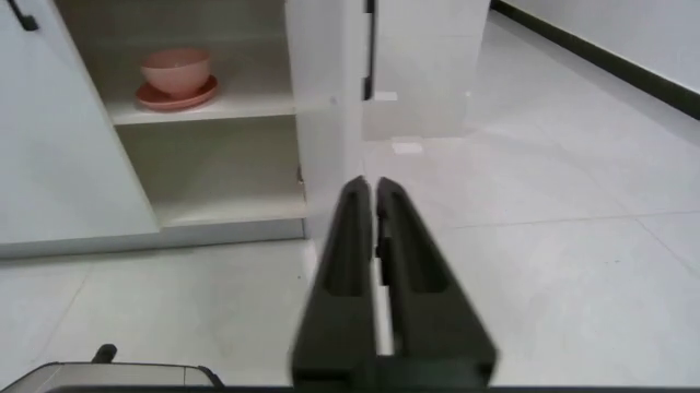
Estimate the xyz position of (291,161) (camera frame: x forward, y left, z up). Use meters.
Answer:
(0.996, 0.161, 0.108)

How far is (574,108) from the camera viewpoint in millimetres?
1406

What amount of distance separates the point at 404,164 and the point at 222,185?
0.58m

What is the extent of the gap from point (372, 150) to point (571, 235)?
65.5 centimetres

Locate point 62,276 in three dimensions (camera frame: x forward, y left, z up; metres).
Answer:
(0.904, 0.731, -0.196)

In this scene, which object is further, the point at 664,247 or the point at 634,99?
the point at 634,99

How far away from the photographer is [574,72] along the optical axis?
1.61 meters

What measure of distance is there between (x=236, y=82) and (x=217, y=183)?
0.945 ft

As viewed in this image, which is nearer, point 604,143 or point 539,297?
point 539,297

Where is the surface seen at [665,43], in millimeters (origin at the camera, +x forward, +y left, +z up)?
(1534, -1369, 684)

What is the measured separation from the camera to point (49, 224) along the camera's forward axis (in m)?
0.83

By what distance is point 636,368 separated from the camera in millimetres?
728

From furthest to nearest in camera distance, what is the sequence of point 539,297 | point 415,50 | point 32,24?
point 415,50 → point 539,297 → point 32,24

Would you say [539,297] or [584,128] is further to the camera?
[584,128]

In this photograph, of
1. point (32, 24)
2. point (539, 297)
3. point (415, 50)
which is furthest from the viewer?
point (415, 50)

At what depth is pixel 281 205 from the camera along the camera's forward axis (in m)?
0.89

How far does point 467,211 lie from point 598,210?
38.2 cm

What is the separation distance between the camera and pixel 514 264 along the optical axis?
35.93 inches

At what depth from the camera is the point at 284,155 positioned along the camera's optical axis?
3.331 feet

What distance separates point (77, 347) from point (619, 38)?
7.942 ft

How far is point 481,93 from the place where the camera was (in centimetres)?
150.0

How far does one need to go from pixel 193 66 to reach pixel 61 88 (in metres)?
0.23

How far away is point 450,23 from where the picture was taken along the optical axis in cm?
115.4
